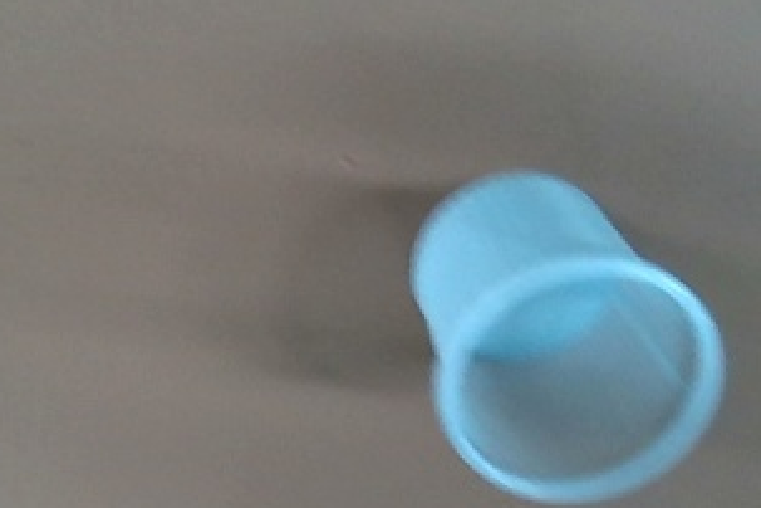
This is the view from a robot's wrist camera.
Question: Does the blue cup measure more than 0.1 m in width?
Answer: no

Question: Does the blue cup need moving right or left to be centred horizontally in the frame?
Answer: left

